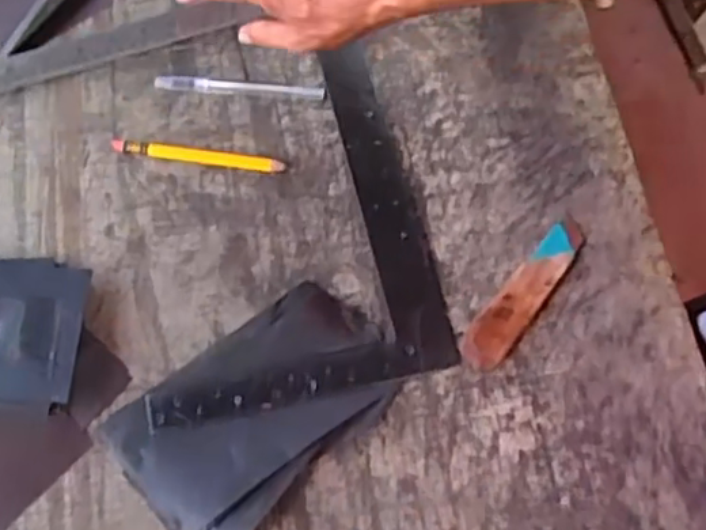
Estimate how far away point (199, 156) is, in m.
0.578
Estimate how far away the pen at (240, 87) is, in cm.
60.9
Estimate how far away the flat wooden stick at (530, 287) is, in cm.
54.9
